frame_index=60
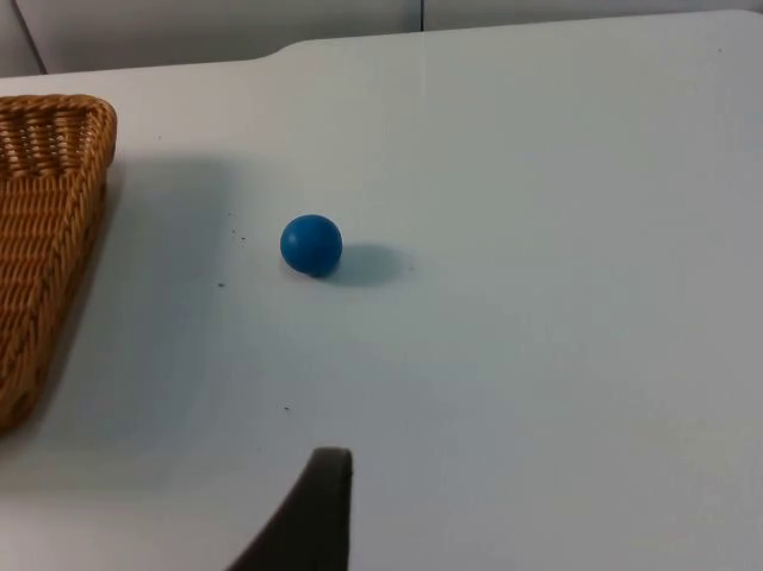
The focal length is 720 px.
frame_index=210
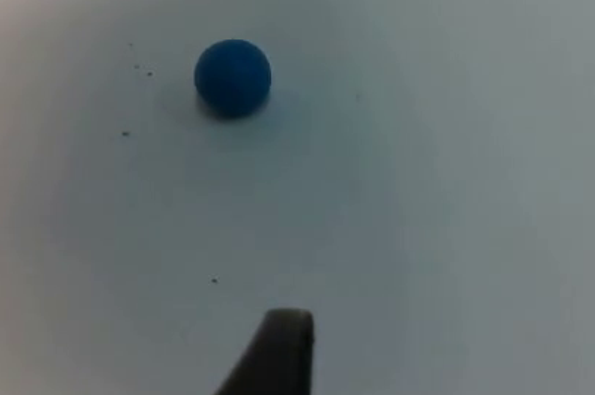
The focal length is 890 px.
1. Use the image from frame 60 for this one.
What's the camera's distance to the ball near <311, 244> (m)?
The depth of the ball near <311, 244> is 0.492 m.
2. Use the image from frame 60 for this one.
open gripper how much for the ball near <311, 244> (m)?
A gripper closing on the ball near <311, 244> needs an opening of about 0.043 m.
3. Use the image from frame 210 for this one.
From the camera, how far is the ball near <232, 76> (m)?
The ball near <232, 76> is at a depth of 0.495 m.
